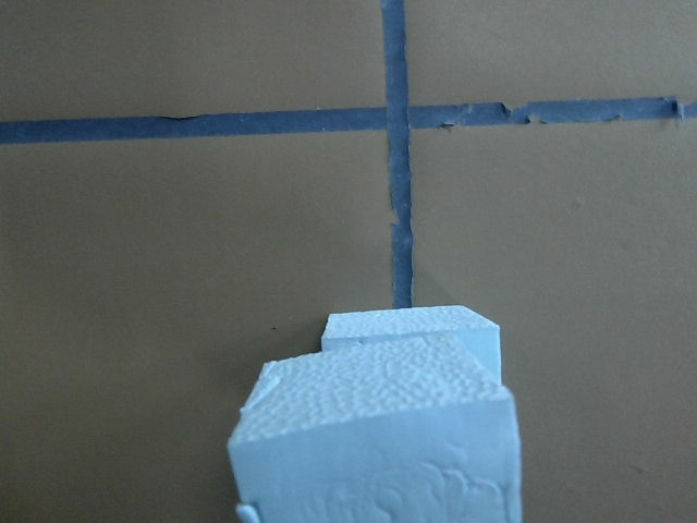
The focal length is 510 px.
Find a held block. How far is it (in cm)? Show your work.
Location: (381, 436)
Edge pixels: (236, 428), (516, 428)
Span in the image = 516 - 236 = 280 px
Actual span ~ 6.1 cm
Depth = focal length * actual span / span in the image = 510 * 6.1 / 280 = 11.1 cm
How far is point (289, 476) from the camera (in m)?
0.105
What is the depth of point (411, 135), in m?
0.226
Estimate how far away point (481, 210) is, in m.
0.228
